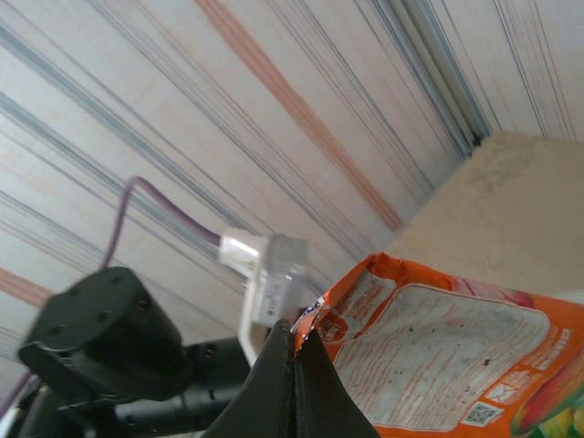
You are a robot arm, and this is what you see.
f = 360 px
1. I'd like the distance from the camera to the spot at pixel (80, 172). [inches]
about 21 inches
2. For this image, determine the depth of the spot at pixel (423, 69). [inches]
about 27 inches
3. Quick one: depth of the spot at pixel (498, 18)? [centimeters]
about 53 centimeters
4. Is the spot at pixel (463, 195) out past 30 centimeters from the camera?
yes
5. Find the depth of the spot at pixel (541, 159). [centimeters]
about 63 centimeters
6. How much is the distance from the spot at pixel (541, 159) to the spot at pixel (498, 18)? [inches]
about 10 inches
